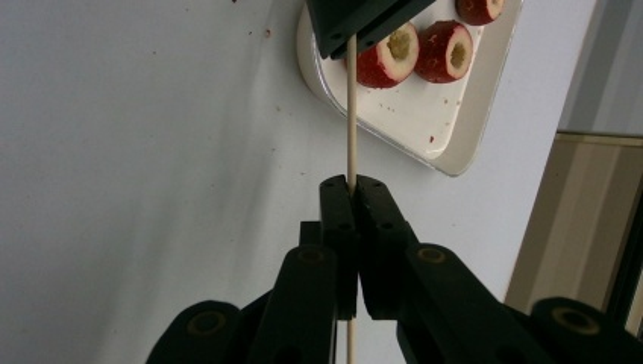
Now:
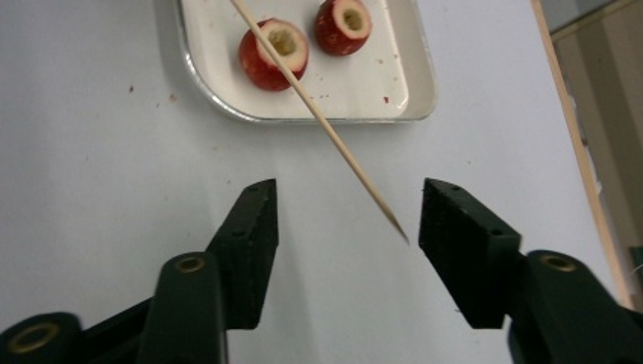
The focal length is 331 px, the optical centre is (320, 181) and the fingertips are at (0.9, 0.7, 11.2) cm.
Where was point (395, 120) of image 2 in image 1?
[430, 164]
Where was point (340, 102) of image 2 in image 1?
[399, 122]
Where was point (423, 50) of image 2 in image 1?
[485, 112]
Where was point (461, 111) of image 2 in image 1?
[472, 178]
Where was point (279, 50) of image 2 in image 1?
[390, 49]
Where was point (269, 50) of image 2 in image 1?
[385, 44]
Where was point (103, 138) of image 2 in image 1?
[181, 39]
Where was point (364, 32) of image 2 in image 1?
[460, 73]
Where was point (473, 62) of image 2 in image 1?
[502, 140]
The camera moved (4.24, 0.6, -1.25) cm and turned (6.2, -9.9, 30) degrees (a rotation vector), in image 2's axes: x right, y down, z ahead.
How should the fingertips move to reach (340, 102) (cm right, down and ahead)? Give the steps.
In image 1: (399, 122)
Lens distortion: small
With the camera's turn undone = (399, 122) rotated by (-6.2, 9.9, -30) degrees = (425, 108)
Parallax in x = 425 − 340 = 85 px
Pixels from centre = 425 − 320 = 105 px
Depth = (focal length × move right − pixels from centre × move ahead) ÷ parallax = (331 × 4.24 − 105 × (-1.25)) ÷ 85 = (1403.44 − (-131.25)) ÷ 85 = 1534.69 ÷ 85 = 18.1 cm
Right of the camera = (x − centre x) × depth ÷ focal length = (340 − 320) × 18.1 ÷ 331 = 1.1 cm
Down from the camera = (y − centre y) × depth ÷ focal length = (102 − 181) × 18.1 ÷ 331 = -4.3 cm
Offset = (right, down, depth) − fingertips = (1.1, -4.3, 18.1) − (0.9, 0.7, 11.2) = (0.2, -5.0, 6.9) cm
Between the fingers? no
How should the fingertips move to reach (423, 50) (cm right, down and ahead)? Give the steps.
In image 1: (485, 112)
Lens distortion: small
With the camera's turn undone = (485, 112) rotated by (-6.2, 9.9, -30) degrees = (501, 50)
Parallax in x = 501 − 423 = 78 px
Pixels from centre = 501 − 320 = 181 px
Depth = (focal length × move right − pixels from centre × move ahead) ÷ parallax = (331 × 4.24 − 181 × (-1.25)) ÷ 78 = (1403.44 − (-226.25)) ÷ 78 = 1629.69 ÷ 78 = 20.9 cm
Right of the camera = (x − centre x) × depth ÷ focal length = (423 − 320) × 20.9 ÷ 331 = 6.5 cm
Down from the camera = (y − centre y) × depth ÷ focal length = (50 − 181) × 20.9 ÷ 331 = -8.3 cm
Offset = (right, down, depth) − fingertips = (6.5, -8.3, 20.9) − (0.9, 0.7, 11.2) = (5.6, -9.0, 9.7) cm
Between the fingers? no
